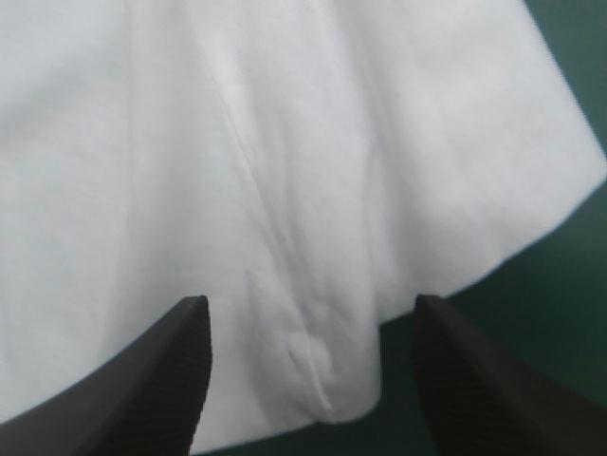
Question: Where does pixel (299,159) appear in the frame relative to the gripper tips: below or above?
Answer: above

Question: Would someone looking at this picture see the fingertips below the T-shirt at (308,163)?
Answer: yes

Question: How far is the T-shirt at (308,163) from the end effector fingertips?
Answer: about 4.5 centimeters

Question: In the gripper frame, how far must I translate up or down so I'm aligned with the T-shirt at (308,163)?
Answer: up 3.8 centimeters

